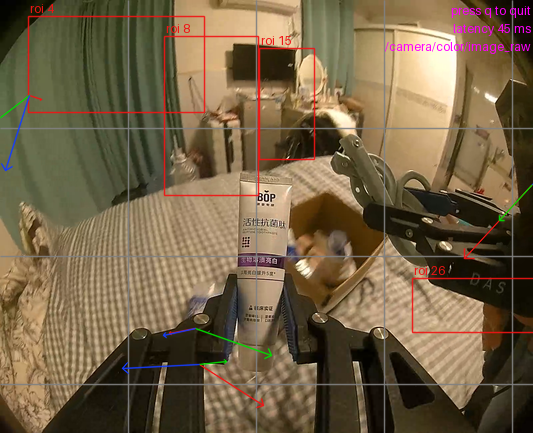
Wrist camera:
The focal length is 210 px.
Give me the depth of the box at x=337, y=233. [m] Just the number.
0.34
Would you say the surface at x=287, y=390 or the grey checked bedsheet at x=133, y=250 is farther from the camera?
grey checked bedsheet at x=133, y=250
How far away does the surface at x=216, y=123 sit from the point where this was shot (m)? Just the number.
1.60
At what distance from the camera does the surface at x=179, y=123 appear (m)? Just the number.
1.80
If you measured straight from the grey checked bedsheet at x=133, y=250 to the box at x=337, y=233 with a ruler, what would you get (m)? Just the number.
0.47
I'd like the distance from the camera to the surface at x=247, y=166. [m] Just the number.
1.99
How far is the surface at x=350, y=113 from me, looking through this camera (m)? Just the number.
2.03
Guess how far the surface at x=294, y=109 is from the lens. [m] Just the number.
1.86
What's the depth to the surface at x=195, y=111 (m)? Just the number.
1.78
